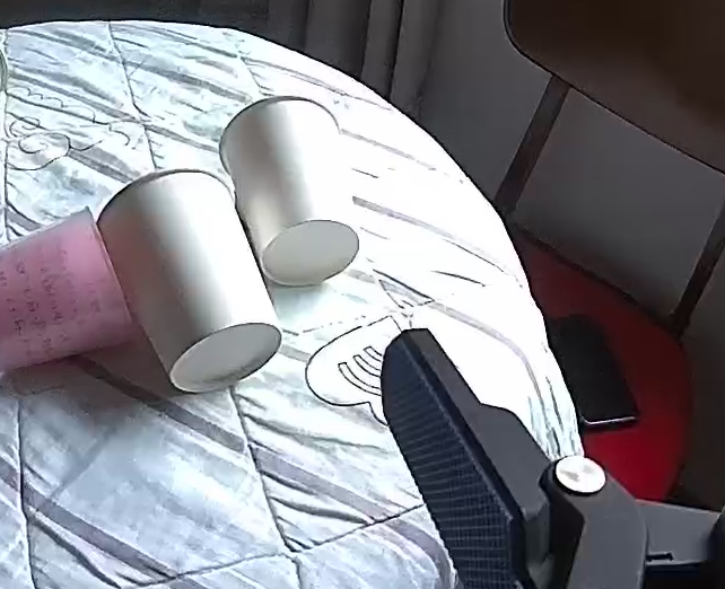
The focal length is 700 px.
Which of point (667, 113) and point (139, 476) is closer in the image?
point (139, 476)

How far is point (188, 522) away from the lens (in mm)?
262

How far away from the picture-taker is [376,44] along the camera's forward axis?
3.153 feet

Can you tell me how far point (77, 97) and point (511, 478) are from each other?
18.39 inches

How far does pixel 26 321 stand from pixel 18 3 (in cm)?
139.1

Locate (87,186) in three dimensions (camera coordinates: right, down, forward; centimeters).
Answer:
(-16.6, -6.4, 39.5)

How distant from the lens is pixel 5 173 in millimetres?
391

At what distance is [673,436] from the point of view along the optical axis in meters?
0.700

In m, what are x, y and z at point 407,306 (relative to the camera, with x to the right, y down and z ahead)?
(0.024, 0.007, 0.372)

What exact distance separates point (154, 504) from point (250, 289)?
9.9 centimetres

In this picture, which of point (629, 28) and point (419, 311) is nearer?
point (419, 311)

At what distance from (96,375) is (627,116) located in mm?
680

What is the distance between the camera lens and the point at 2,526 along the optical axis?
239 mm

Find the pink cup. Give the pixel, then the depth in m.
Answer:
(46,304), 0.272 m

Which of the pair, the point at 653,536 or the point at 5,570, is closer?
the point at 653,536

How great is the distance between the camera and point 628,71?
0.742m

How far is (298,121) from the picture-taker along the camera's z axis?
14.37 inches

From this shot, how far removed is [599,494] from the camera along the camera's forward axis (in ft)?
0.288
